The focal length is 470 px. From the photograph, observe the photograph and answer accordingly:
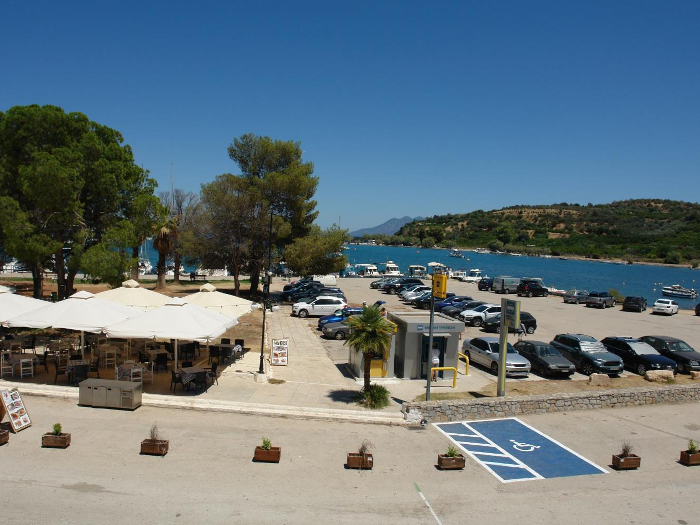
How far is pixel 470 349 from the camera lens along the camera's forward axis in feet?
71.1

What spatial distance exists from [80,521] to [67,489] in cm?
126

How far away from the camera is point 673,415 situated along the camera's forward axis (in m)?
16.0

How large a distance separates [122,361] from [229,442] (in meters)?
7.79

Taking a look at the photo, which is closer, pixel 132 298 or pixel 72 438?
pixel 72 438

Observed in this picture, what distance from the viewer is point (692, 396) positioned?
17.4 meters

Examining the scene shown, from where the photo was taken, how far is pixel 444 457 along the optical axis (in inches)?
424

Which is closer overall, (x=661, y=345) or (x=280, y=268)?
(x=661, y=345)

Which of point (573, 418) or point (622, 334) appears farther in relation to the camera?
point (622, 334)

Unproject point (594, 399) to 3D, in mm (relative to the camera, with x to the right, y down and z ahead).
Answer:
(8171, 4573, 16001)

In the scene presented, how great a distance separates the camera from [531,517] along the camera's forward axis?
8833 mm

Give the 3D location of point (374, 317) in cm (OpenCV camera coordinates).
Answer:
(75, 172, 1476)

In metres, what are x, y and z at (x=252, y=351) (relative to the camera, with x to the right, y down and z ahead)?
(-4.48, 4.07, 21.66)

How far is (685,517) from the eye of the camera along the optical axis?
363 inches

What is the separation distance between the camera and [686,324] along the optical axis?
36.0 meters

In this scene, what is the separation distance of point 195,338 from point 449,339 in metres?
9.70

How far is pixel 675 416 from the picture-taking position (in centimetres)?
1588

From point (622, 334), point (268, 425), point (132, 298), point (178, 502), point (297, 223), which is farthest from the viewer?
point (297, 223)

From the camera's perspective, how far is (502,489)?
1003 centimetres

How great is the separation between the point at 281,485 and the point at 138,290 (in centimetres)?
1270

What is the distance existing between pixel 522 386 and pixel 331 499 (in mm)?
10997

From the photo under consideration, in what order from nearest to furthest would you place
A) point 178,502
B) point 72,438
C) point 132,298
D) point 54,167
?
point 178,502 → point 72,438 → point 132,298 → point 54,167

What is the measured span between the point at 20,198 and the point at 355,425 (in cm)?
2134
